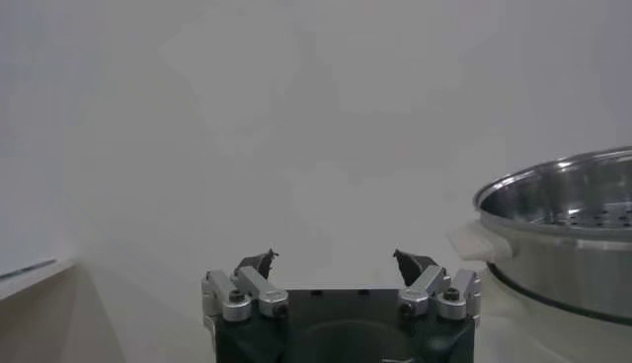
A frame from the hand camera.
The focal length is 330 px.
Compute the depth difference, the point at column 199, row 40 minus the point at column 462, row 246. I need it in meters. 0.206m
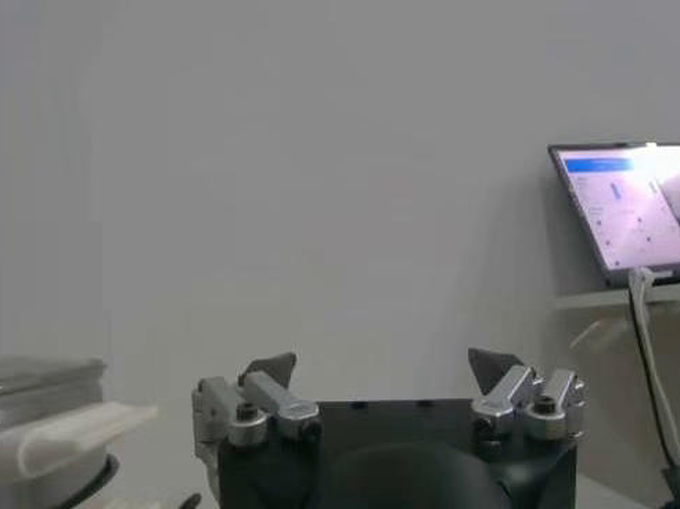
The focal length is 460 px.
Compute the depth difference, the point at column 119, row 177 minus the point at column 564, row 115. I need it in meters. -0.115m
